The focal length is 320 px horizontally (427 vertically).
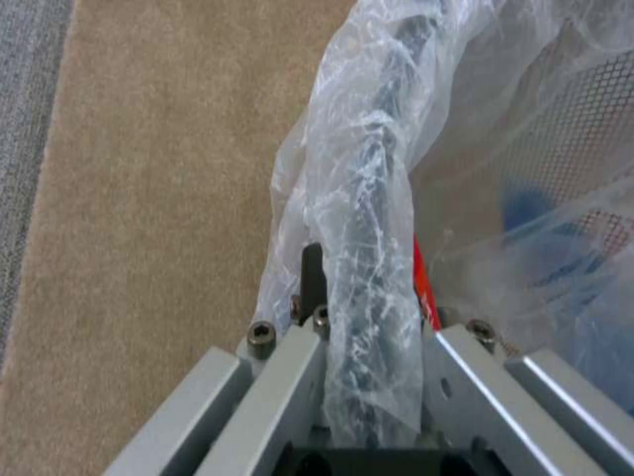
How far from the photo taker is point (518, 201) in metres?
0.216

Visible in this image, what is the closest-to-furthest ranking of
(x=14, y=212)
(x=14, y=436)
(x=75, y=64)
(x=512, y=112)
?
(x=512, y=112), (x=14, y=436), (x=14, y=212), (x=75, y=64)

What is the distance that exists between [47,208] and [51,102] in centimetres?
12.3

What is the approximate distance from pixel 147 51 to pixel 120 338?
1.091 ft

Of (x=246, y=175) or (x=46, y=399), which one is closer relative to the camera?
(x=46, y=399)

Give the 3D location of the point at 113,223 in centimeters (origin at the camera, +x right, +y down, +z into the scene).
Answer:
(-26.4, -1.6, 41.2)

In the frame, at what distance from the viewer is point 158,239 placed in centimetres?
42.1

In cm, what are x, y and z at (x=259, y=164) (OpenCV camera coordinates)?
(-8.9, -8.6, 49.3)

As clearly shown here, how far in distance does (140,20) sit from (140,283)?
1.089 ft

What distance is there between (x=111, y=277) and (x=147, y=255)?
0.147 feet

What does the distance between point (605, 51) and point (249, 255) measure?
38.3cm

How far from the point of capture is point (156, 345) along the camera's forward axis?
1.263 feet

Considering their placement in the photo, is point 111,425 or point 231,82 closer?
point 111,425

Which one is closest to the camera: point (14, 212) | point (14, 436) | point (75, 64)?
point (14, 436)

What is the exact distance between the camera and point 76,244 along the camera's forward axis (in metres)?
0.394

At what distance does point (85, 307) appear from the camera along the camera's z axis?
37.7 centimetres

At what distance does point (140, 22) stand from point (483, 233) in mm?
555

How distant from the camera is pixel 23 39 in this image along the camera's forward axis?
45.5 cm

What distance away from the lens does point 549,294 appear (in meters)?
0.213

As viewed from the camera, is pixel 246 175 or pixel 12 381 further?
pixel 246 175

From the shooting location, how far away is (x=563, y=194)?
20.0 centimetres

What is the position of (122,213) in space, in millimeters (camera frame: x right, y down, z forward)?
(-256, -26, 419)

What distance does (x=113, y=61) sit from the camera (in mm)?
480
